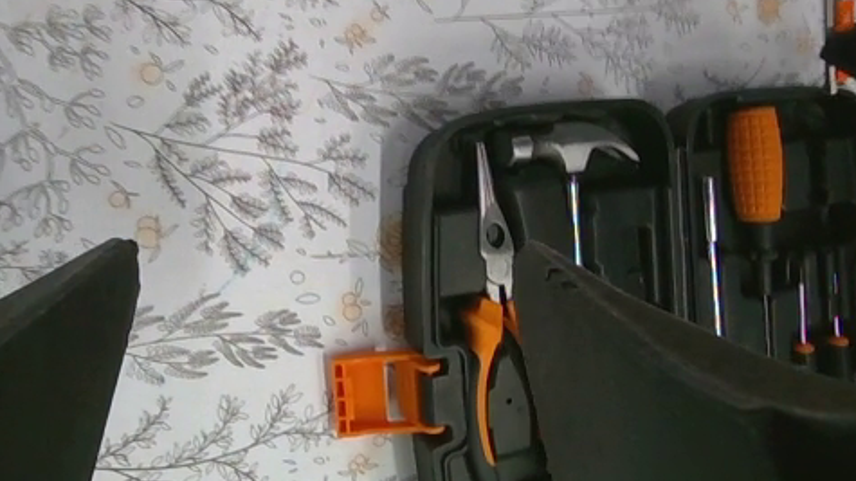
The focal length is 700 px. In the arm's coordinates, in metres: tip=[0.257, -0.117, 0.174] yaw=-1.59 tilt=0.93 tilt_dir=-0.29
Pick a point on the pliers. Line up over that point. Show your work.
Pliers: pixel (489, 317)
Going straight down, the gripper lands at: (197, 212)
Gap right in the picture ~ 0.129 m
Gap up in the picture ~ -0.050 m
Picture right, in the arm's axes = (cos(yaw), sin(yaw)) = (cos(-1.59), sin(-1.59)) = (-0.019, -1.000)
Picture up, in the arm's axes = (-sin(yaw), cos(yaw)) = (1.000, -0.019)
Move = gap right * picture right + gap up * picture up = 0.129 * (-0.019, -1.000) + (-0.050) * (1.000, -0.019) = (-0.052, -0.128) m
Target = tip + move = (0.257, -0.117) + (-0.052, -0.128) = (0.205, -0.245) m
Length of the move = sqrt((-0.052)**2 + (-0.128)**2) = 0.138 m
Lined up before moving (within 0.02 m)? 0.138 >= 0.02, so no
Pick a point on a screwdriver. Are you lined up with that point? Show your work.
Screwdriver: pixel (754, 128)
Going straight down, the gripper lands at: (197, 212)
Gap right in the picture ~ 0.293 m
Gap up in the picture ~ 0.043 m
Picture right, in the arm's axes = (cos(yaw), sin(yaw)) = (cos(-1.59), sin(-1.59)) = (-0.019, -1.000)
Picture up, in the arm's axes = (-sin(yaw), cos(yaw)) = (1.000, -0.019)
Move = gap right * picture right + gap up * picture up = 0.293 * (-0.019, -1.000) + 0.043 * (1.000, -0.019) = (0.037, -0.294) m
Target = tip + move = (0.257, -0.117) + (0.037, -0.294) = (0.294, -0.411) m
Length of the move = sqrt(0.037**2 + (-0.294)**2) = 0.296 m
Lined up (within 0.02 m)? 0.296 >= 0.02, so no
